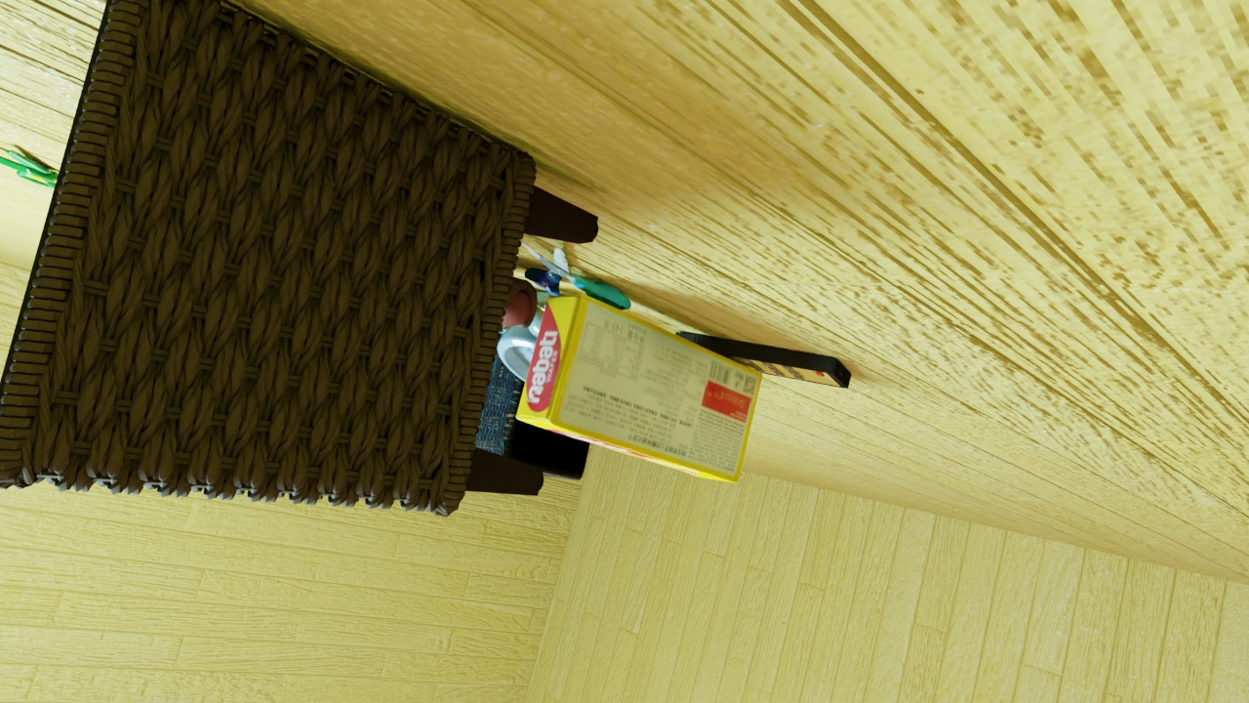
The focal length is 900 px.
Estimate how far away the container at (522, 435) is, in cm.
86.8
